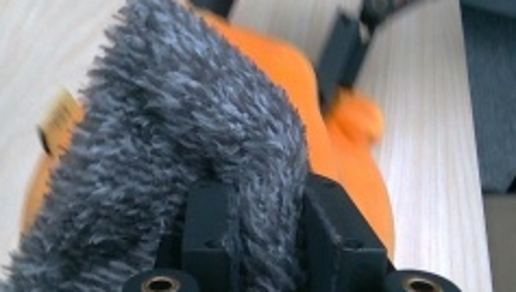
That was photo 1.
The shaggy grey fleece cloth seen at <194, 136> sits 8.4cm from the camera.
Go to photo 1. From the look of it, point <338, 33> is 15.9cm from the camera.
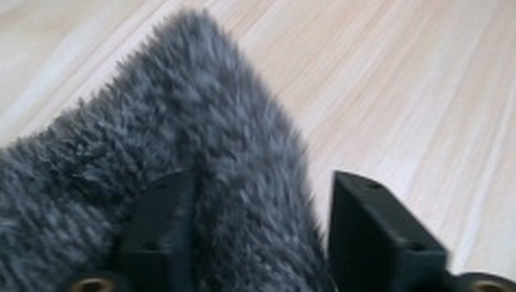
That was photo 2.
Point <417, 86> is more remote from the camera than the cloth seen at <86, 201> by 9.7cm.
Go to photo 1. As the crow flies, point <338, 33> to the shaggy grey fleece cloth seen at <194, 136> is 9.0cm.
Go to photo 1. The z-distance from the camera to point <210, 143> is 8.4cm.
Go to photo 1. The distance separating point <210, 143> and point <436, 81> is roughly 26.2cm.
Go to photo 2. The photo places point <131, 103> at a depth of 11.7cm.
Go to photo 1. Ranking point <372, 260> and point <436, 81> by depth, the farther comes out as point <436, 81>.
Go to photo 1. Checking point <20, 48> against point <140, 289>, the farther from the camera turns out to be point <20, 48>.
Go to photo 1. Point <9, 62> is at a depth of 29.0cm.
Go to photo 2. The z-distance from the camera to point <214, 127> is 11.2cm.
